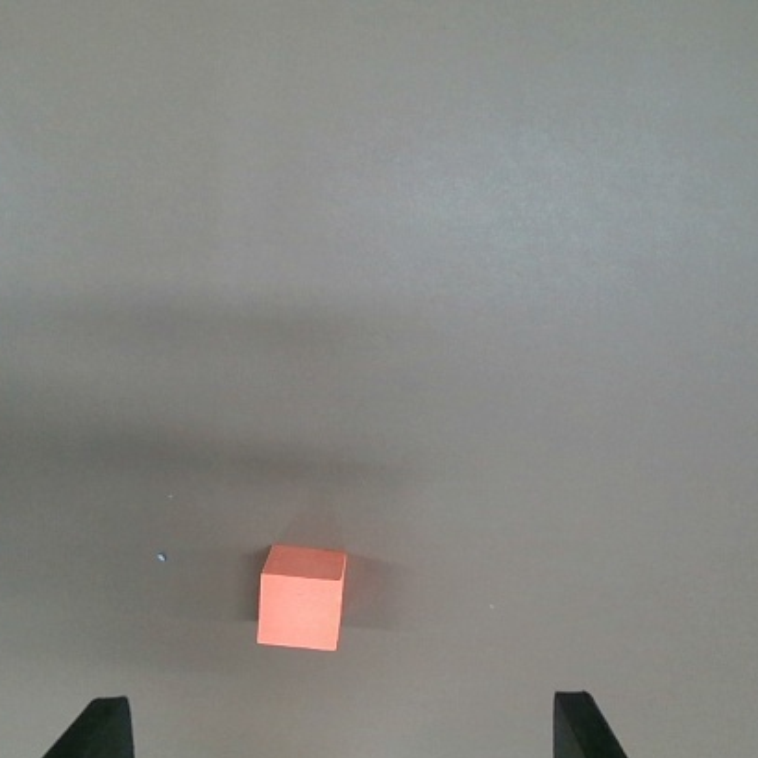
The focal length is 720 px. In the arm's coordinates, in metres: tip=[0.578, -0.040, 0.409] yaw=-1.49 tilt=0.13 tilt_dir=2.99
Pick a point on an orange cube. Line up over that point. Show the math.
Orange cube: pixel (302, 583)
Going straight down, the gripper lands at: (387, 396)
Offset right in the image: about -0.065 m
Offset up in the image: about -0.133 m
Image right, in the arm's axes = (cos(yaw), sin(yaw)) = (cos(-1.49), sin(-1.49)) = (0.081, -0.997)
Image up, in the arm's axes = (-sin(yaw), cos(yaw)) = (0.997, 0.081)
Move = offset right * image right + offset up * image up = -0.065 * (0.081, -0.997) + (-0.133) * (0.997, 0.081) = (-0.138, 0.054) m
Goal = tip + move = (0.578, -0.040) + (-0.138, 0.054) = (0.440, 0.014) m
Length of the move = sqrt((-0.138)^2 + 0.054^2) = 0.148 m
Already lined up (within 0.02 m)? 0.148 >= 0.02, so no
